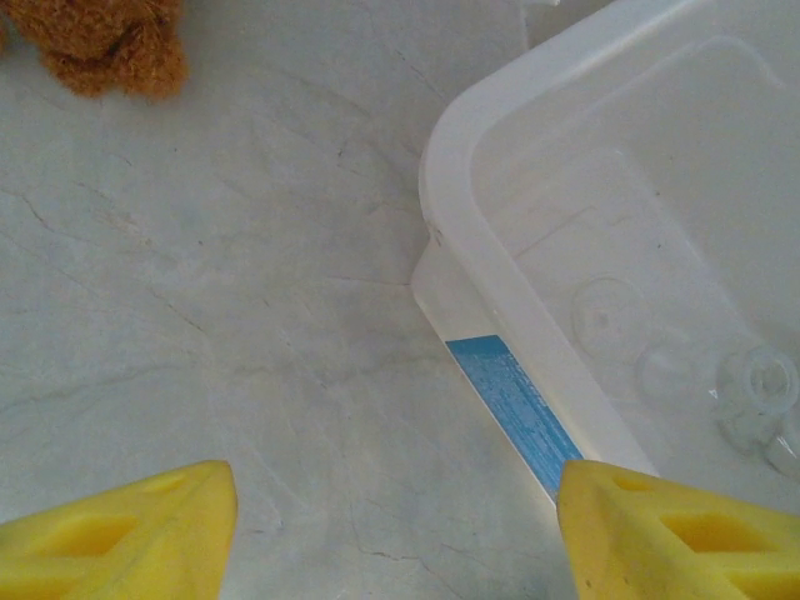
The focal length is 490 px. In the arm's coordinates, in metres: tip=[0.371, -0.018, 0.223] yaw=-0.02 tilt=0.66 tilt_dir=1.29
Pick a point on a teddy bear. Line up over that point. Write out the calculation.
Teddy bear: pixel (106, 44)
Going straight down, the gripper lands at: (327, 423)
Error right in the picture ≈ -0.121 m
Error up in the picture ≈ 0.198 m
Picture right, in the arm's axes = (cos(yaw), sin(yaw)) = (cos(-0.02), sin(-0.02)) = (1.000, -0.020)
Picture up, in the arm's axes = (-sin(yaw), cos(yaw)) = (0.020, 1.000)
Move = error right · picture right + error up · picture up = -0.121 · (1.000, -0.020) + 0.198 · (0.020, 1.000) = (-0.117, 0.200) m
New position = tip + move = (0.371, -0.018) + (-0.117, 0.200) = (0.254, 0.182) m
Length of the move = √((-0.117)² + 0.200²) = 0.232 m
Already lined up (within 0.02 m)? 0.232 ≥ 0.02, so no
